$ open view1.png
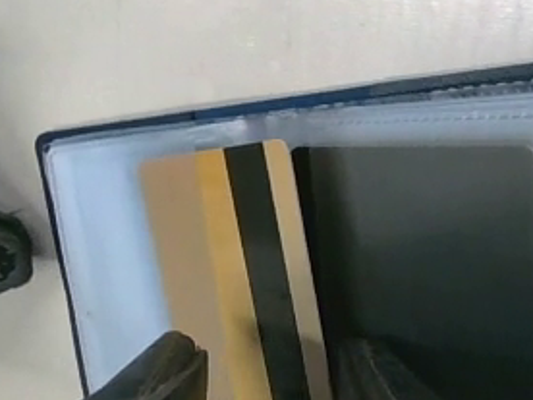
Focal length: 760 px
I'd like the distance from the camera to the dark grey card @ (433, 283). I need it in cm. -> 13.8cm
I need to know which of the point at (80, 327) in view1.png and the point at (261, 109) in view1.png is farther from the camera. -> The point at (80, 327) in view1.png
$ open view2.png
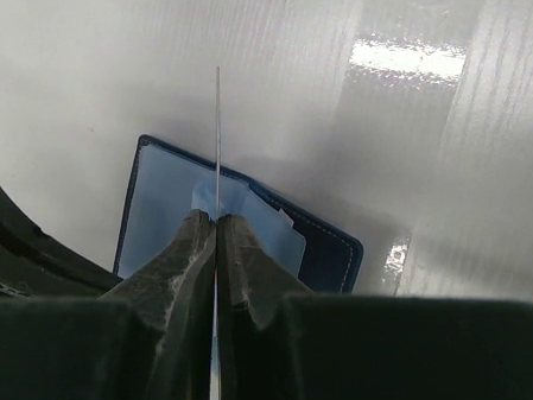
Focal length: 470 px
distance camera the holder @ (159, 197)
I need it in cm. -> 28.1cm
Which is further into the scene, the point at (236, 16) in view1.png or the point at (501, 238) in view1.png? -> The point at (236, 16) in view1.png
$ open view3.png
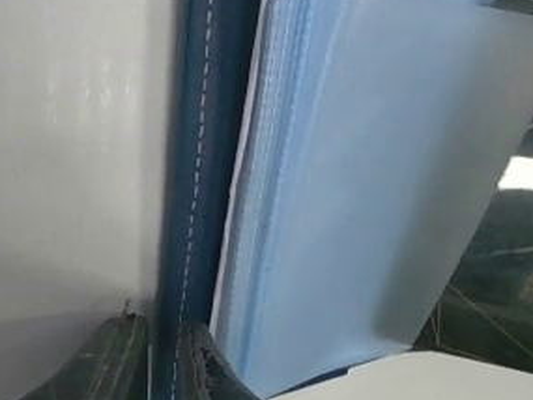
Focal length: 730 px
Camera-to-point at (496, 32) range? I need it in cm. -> 16.3cm
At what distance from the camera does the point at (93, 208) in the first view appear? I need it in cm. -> 19.7cm
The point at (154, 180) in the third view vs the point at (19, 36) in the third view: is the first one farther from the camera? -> Yes
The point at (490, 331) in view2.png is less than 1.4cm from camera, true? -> No
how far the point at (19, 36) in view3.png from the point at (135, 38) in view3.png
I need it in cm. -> 2.1cm
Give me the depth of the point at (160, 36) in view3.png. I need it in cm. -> 13.0cm
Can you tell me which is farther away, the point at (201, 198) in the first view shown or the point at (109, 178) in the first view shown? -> The point at (109, 178) in the first view shown
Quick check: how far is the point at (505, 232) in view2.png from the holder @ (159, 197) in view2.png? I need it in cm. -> 18.2cm
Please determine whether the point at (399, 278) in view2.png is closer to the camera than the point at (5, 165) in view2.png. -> Yes
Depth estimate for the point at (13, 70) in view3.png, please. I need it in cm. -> 11.6cm
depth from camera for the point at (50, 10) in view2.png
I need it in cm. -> 31.6cm
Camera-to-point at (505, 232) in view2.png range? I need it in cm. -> 19.4cm
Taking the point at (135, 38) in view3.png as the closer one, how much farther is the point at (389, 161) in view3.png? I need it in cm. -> 3.5cm
